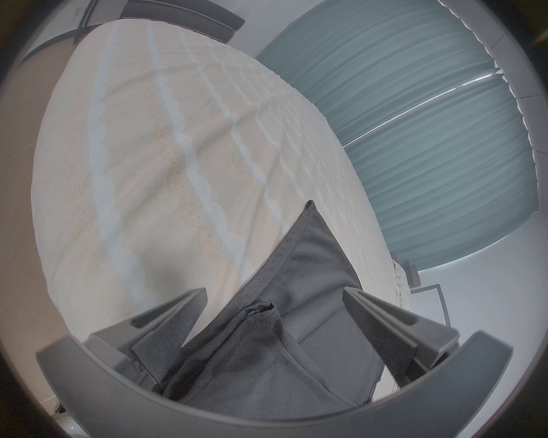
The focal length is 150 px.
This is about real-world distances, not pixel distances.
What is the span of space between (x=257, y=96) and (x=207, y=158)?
248 mm

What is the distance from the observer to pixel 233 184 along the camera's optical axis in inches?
5.75

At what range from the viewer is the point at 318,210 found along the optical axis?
26.7cm

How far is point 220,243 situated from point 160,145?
0.10 m

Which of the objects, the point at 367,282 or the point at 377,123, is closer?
the point at 367,282

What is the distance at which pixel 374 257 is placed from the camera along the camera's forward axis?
1.783 feet

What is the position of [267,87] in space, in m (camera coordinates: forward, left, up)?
(0.341, 0.015, 0.383)

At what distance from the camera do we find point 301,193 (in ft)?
0.79

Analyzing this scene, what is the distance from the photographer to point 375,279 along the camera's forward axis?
46.3 centimetres

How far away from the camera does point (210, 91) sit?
164mm

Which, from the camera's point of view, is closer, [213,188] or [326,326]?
[213,188]

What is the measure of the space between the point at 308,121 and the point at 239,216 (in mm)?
561

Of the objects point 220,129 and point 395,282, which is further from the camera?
point 395,282

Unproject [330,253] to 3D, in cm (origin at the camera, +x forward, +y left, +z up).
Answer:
(23.7, -9.8, -5.9)

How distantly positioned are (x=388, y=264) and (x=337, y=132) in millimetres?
1307

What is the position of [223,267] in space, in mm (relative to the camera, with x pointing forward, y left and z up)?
(110, 39, -38)

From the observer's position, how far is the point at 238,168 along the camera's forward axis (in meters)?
0.16

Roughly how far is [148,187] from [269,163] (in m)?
0.15

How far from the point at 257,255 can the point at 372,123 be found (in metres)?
1.65

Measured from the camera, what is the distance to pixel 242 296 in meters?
0.11

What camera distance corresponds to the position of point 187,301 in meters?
0.07

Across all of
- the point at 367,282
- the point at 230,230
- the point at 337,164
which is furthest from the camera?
the point at 337,164

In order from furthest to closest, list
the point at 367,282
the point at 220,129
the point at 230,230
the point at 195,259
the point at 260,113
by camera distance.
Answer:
the point at 367,282
the point at 260,113
the point at 220,129
the point at 230,230
the point at 195,259
